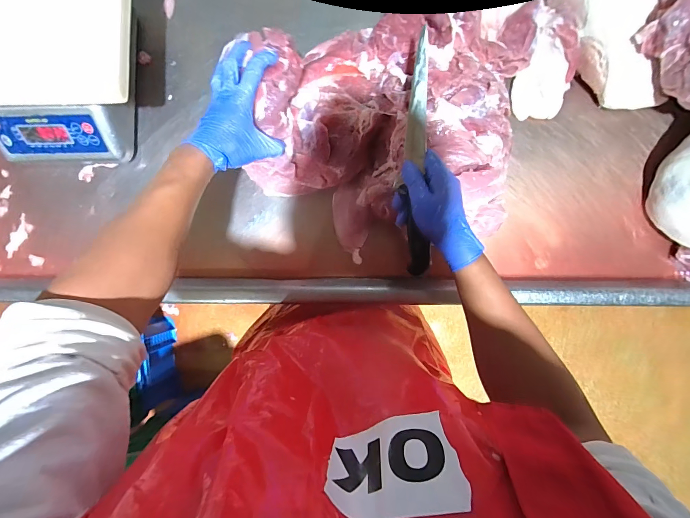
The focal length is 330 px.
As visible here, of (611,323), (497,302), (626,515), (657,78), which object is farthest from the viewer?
(611,323)

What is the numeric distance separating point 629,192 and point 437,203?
1.244 feet

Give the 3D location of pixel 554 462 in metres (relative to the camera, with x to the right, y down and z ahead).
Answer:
(0.112, 0.109, 0.175)

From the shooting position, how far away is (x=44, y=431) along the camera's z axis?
0.628 ft

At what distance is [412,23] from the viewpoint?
0.454 meters

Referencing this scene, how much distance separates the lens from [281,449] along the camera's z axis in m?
0.199

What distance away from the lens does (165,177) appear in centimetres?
34.9

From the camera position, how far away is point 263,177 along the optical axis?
1.636 feet

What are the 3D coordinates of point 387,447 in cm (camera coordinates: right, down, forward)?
(2.7, 11.9, 20.7)

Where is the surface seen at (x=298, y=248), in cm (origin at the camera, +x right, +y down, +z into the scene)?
(-8.3, -1.9, 57.9)

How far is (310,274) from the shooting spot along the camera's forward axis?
592 mm

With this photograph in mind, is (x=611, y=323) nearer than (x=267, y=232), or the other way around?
(x=267, y=232)

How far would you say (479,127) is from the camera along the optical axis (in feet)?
1.437

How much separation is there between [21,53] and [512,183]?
891 millimetres

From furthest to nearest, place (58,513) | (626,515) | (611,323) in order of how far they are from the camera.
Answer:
1. (611,323)
2. (58,513)
3. (626,515)

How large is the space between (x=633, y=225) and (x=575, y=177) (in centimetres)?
12.9

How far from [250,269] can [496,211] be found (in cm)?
41.5

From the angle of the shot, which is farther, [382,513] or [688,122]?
[688,122]

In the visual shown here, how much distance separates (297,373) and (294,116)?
14.08 inches

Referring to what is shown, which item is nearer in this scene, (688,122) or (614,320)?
(688,122)

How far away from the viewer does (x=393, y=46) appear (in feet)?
1.516

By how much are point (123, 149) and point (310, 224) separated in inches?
13.65

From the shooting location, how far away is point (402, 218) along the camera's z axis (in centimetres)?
45.3
